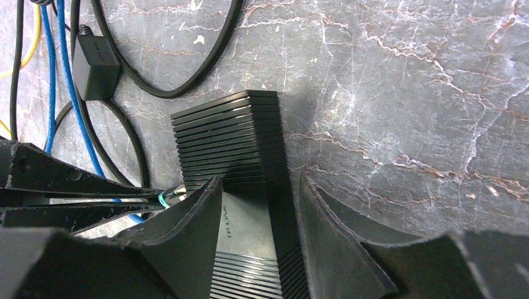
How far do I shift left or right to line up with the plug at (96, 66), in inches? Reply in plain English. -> The side-to-side move that centers the gripper on the plug at (96, 66) is 5.7 in left.
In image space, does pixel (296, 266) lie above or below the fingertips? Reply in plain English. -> In the image, pixel (296, 266) is below the fingertips.
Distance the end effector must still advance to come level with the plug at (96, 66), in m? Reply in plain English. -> The forward offset of the plug at (96, 66) from the gripper's fingertips along the approach axis is 0.122 m.
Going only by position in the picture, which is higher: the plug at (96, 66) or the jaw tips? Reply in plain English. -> The plug at (96, 66) is higher in the picture.
